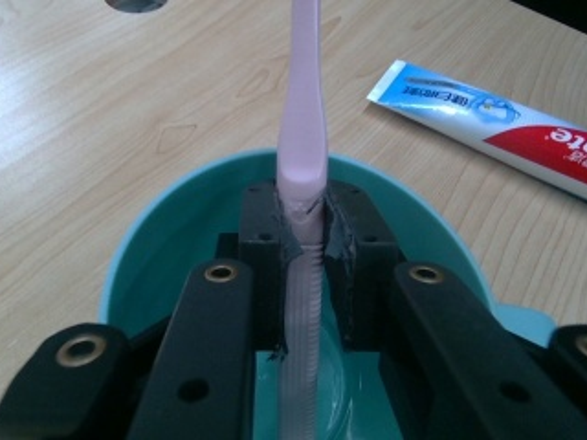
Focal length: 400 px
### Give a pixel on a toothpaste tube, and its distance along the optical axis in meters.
(531, 123), 0.246 meters

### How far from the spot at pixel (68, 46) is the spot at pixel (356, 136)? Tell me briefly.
Just about 0.205 meters.

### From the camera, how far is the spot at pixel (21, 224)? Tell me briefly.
0.192 meters from the camera.

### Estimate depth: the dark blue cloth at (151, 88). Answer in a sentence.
I can't spot any dark blue cloth.

